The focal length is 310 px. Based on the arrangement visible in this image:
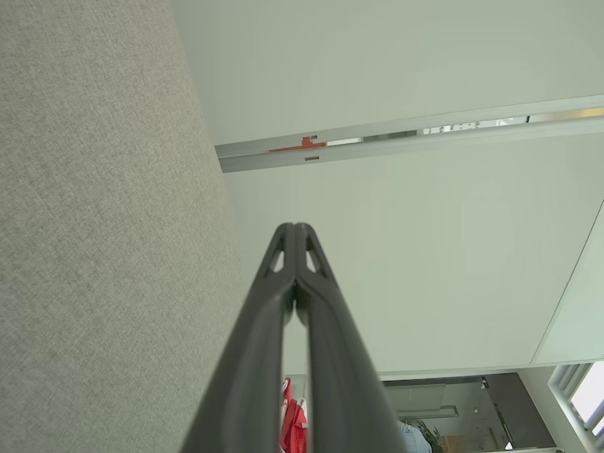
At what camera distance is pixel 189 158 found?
0.328m

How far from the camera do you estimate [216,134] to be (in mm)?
727

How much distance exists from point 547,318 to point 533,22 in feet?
2.969

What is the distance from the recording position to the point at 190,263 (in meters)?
0.308

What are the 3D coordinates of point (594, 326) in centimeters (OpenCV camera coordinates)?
(101.1, 34.8, 107.9)

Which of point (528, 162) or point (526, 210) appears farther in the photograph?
point (526, 210)

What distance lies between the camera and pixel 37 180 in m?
0.152

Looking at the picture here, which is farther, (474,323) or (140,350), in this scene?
(474,323)

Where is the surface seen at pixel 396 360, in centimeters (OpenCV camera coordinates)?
(35.5, 50.5, 118.5)

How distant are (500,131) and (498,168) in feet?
0.313

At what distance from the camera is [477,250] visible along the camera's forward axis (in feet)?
2.945

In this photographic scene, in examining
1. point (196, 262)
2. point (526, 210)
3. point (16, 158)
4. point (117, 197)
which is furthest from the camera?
point (526, 210)

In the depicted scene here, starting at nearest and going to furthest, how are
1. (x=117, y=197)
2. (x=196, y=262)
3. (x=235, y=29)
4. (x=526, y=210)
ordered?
(x=117, y=197) < (x=196, y=262) < (x=235, y=29) < (x=526, y=210)

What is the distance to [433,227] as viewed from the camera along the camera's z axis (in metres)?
0.858

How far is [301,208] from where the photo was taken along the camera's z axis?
834 mm

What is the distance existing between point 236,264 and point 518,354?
118.6cm

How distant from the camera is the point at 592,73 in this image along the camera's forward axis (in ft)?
2.089

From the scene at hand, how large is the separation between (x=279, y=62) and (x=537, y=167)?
666mm

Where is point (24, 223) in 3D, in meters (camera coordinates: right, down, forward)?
(-0.141, -0.001, 0.145)

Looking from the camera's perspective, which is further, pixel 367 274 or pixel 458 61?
pixel 367 274

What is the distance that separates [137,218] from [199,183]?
126 millimetres

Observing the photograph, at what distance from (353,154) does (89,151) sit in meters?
0.634

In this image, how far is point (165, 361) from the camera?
0.253 m
